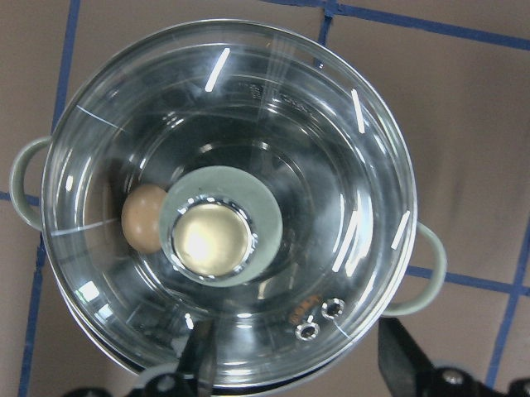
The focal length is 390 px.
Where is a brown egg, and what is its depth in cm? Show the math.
Position in the image: (141, 212)
Opposite edges: (138, 251), (146, 184)
Span in the image = sqrt((146 - 138)^2 + (251 - 184)^2) = 67 px
Physical span ≈ 5.6 cm
Depth = focal length * physical span / span in the image = 390 * 5.6 / 67 = 32.6 cm
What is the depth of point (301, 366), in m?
0.262
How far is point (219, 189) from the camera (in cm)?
19.9
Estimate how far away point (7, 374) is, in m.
0.410
